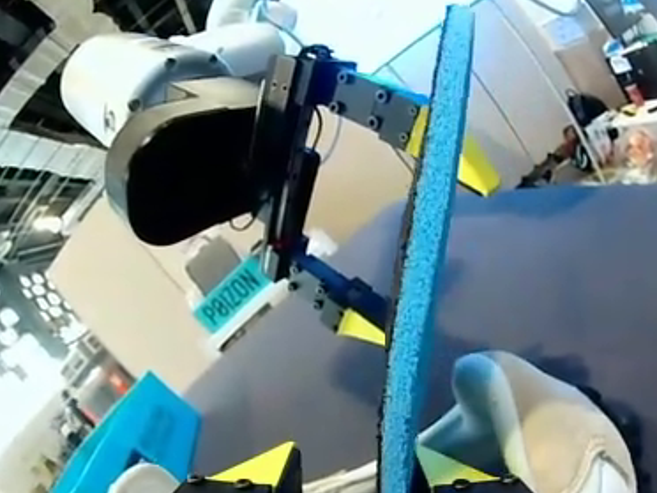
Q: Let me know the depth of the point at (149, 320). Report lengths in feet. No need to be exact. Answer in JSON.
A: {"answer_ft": 8}
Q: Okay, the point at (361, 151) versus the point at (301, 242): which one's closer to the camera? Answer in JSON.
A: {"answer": "point at (301, 242)"}
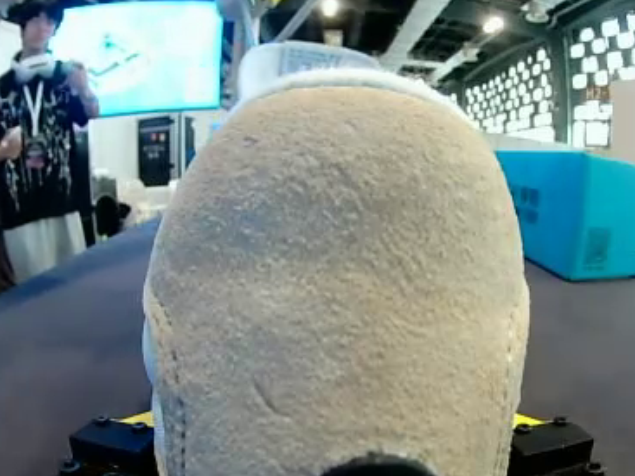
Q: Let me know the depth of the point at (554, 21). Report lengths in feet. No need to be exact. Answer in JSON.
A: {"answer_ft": 15}
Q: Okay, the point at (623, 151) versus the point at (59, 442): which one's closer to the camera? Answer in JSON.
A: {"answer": "point at (59, 442)"}
